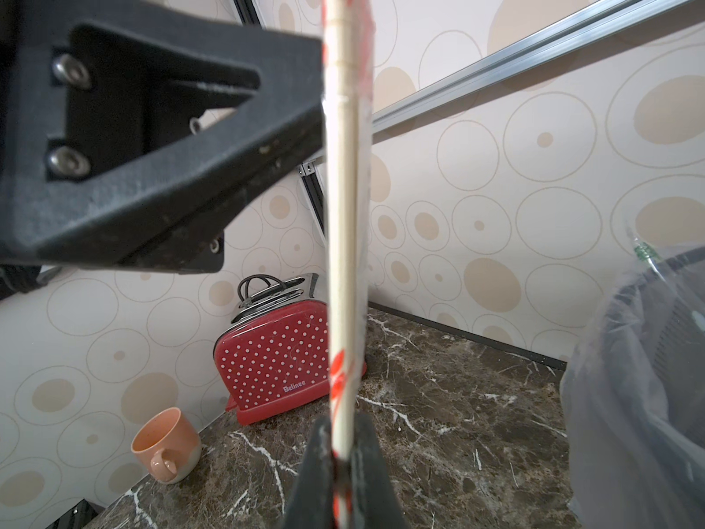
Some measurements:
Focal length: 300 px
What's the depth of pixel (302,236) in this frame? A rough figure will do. 33 inches.
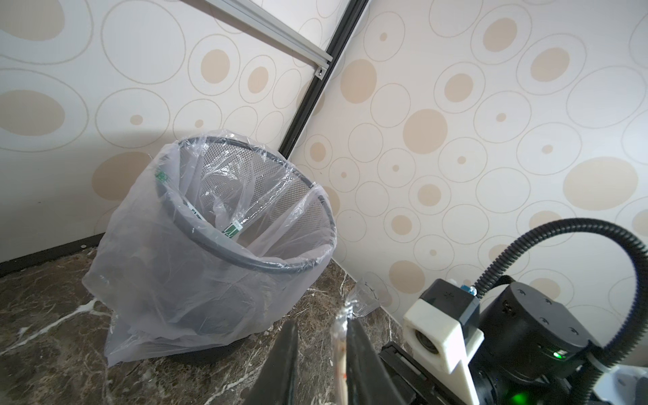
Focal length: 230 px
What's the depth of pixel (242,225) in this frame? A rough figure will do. 15 inches.
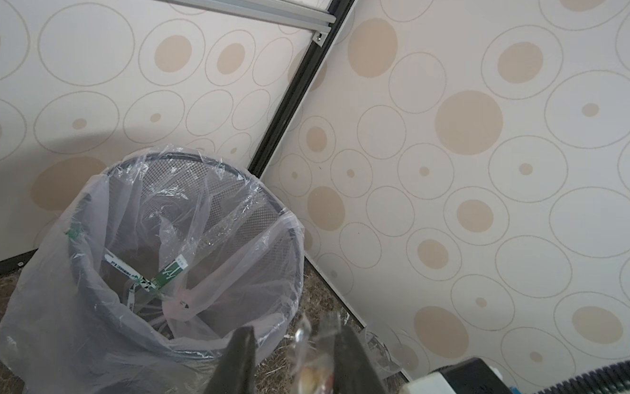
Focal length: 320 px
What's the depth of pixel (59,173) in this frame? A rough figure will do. 17 inches.
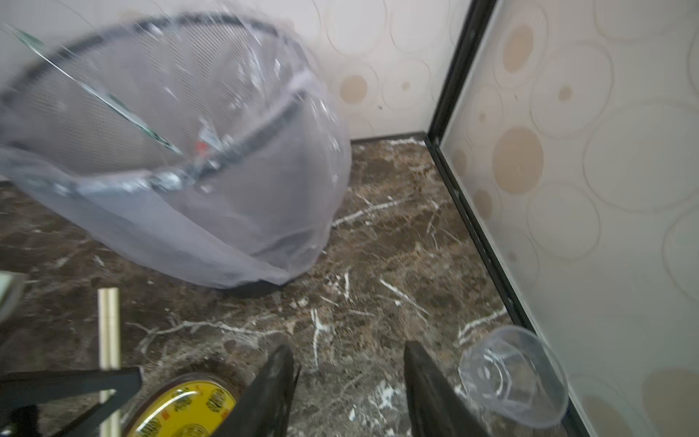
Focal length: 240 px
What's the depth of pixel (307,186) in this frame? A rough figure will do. 8 inches.
